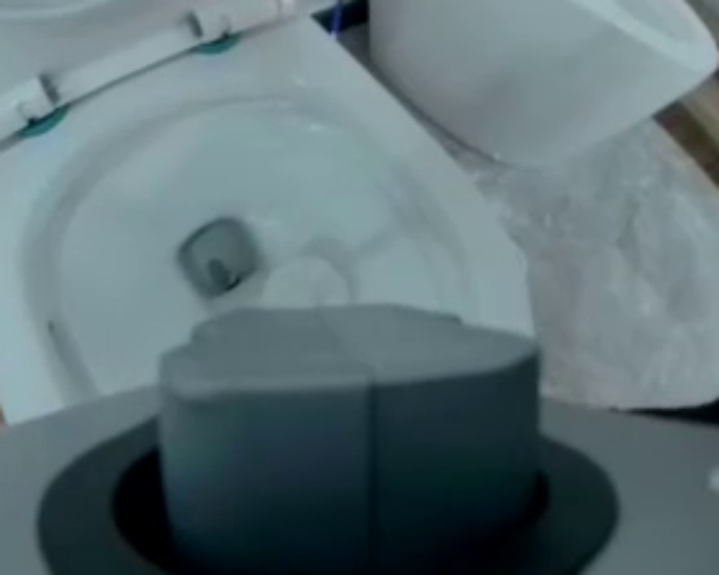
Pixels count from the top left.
Input: Please report how much more distance separates the camera from pixel (625,314) than from pixel (178,1).
Output: 21.4 inches farther.
Input: Please report how much more distance separates the camera from pixel (620,206) than from pixel (73,342).
Output: 22.7 inches farther.
Input: Please report how much more distance separates the camera from pixel (579,391) than from pixel (294,227).
Output: 11.6 inches farther.
Input: Pixel (630,216) is less than 46 inches from camera, true? (yes/no)
Output: Yes.
